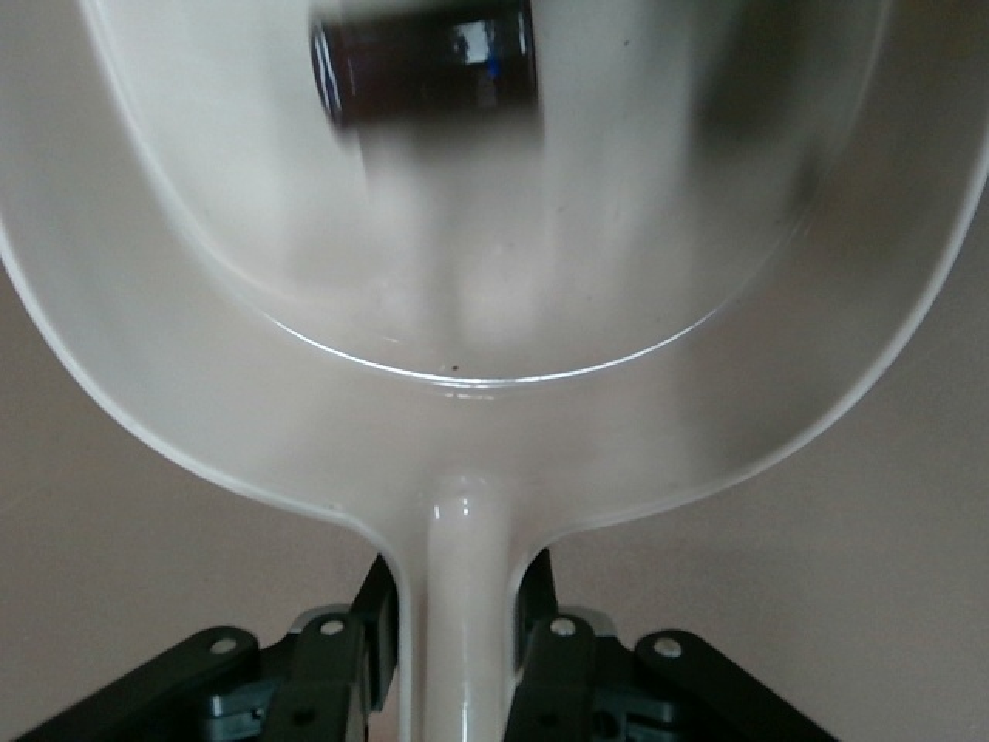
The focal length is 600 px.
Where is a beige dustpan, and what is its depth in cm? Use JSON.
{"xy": [464, 308], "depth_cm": 17.6}
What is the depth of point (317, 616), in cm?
12.1
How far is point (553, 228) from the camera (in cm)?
16.9
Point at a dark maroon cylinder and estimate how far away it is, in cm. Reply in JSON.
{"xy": [427, 61], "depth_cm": 15.6}
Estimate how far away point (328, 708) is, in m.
0.09
